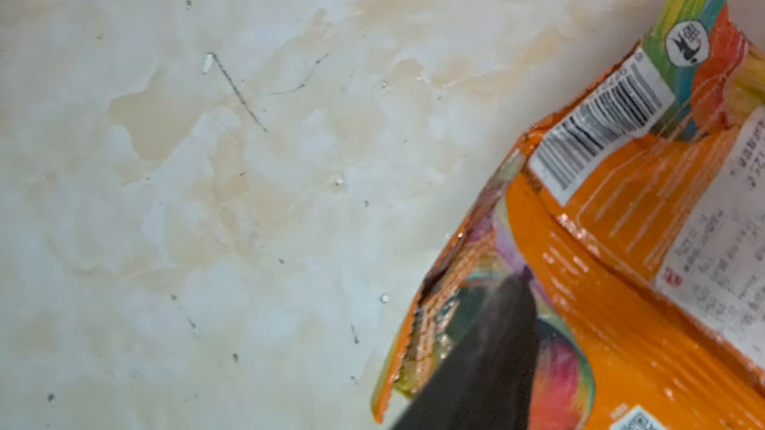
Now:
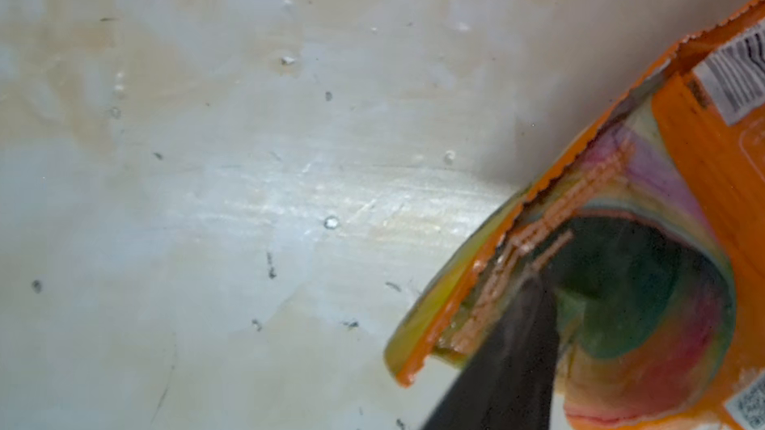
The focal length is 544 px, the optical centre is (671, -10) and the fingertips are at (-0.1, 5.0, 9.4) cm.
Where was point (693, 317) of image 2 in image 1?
[556, 365]
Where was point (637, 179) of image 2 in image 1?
[499, 254]
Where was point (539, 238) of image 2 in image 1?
[439, 306]
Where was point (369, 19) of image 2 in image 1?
[380, 142]
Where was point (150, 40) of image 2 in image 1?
[265, 183]
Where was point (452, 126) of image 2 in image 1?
[447, 212]
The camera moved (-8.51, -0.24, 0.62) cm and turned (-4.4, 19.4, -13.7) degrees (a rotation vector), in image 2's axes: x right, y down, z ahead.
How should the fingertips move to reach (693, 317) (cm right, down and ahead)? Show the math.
Same point in image 1: (556, 365)
Lens distortion: small
With the camera's turn undone = (556, 365) rotated by (4.4, -19.4, 13.7) degrees = (256, 299)
Parallax in x = 256 - 693 = -437 px
Pixels from centre = 256 - 671 = -415 px
Depth = (focal length * move right - pixels from centre * move ahead) / parallax = (544 * (-8.51) - (-415) * 0.62) / (-437) = (-4629.44 - (-257.3)) / (-437) = -4372.14 / (-437) = 10.0 cm
Right of the camera: about 0.4 cm
Down from the camera: about 5.6 cm
Offset = (right, down, depth) - fingertips = (0.4, 5.6, 10.0) - (-0.1, 5.0, 9.4) = (0.5, 0.6, 0.6) cm
Would closing now pinch that exact spot? yes
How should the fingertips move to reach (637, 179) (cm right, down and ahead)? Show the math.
Same point in image 1: (499, 254)
Lens distortion: small
With the camera's turn undone = (499, 254) rotated by (4.4, -19.4, 13.7) degrees = (206, 173)
Parallax in x = 206 - 637 = -431 px
Pixels from centre = 206 - 671 = -465 px
Depth = (focal length * move right - pixels from centre * move ahead) / parallax = (544 * (-8.51) - (-465) * 0.62) / (-431) = (-4629.44 - (-288.3)) / (-431) = -4341.14 / (-431) = 10.1 cm
Right of the camera: about -0.6 cm
Down from the camera: about 3.3 cm
Offset = (right, down, depth) - fingertips = (-0.6, 3.3, 10.1) - (-0.1, 5.0, 9.4) = (-0.5, -1.7, 0.7) cm
Would closing now pinch that exact spot? maybe
